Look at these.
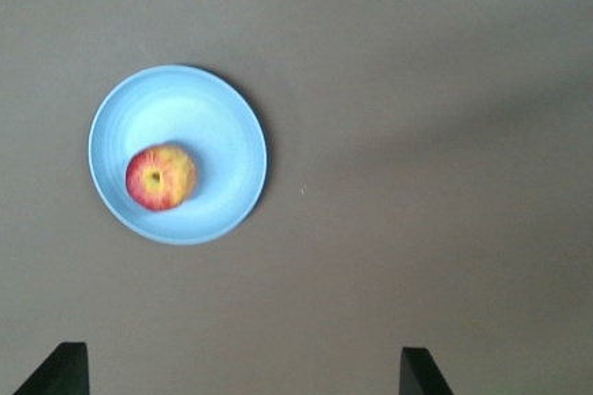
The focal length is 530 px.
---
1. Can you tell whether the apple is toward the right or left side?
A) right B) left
B
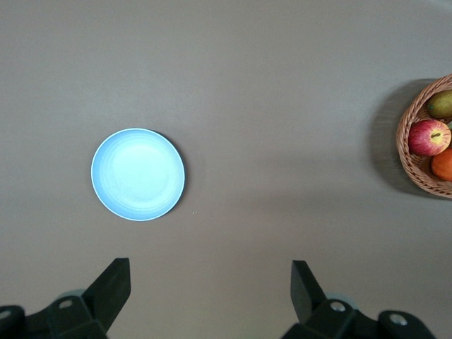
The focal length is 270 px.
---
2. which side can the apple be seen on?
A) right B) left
A
